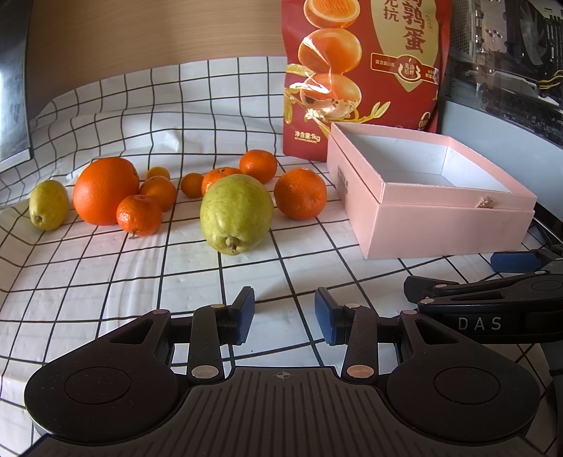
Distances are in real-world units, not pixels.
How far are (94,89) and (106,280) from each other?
1.143 feet

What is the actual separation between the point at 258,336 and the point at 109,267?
5.79 inches

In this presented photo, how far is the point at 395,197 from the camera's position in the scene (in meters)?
0.175

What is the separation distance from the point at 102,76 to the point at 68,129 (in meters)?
0.106

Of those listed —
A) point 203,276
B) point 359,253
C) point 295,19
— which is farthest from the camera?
point 295,19

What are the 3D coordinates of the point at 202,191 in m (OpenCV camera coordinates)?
(-0.082, -0.042, 0.263)

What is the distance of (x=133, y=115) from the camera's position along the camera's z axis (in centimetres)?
31.7

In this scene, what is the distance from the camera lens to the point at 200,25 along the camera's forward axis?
30.7 cm

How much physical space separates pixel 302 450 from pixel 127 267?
20.9 cm

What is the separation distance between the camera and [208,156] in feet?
1.164

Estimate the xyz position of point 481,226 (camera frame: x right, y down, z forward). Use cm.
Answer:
(18.1, -0.5, 18.9)

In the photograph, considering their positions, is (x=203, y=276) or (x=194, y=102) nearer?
(x=203, y=276)

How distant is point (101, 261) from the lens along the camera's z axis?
20.1 cm

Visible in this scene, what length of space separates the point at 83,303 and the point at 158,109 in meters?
0.307

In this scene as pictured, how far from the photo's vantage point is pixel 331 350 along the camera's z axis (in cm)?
14.2

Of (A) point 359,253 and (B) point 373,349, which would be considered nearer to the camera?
(B) point 373,349

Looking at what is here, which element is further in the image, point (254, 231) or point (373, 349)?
point (254, 231)

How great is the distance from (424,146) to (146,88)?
445 millimetres

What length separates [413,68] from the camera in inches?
11.44

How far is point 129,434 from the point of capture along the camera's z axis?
3.5cm

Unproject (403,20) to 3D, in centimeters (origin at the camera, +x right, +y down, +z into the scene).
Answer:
(17.3, -30.0, 25.3)

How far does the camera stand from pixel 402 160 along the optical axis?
0.350m

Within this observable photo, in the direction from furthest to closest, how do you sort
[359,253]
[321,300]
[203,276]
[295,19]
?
[295,19] → [359,253] → [203,276] → [321,300]
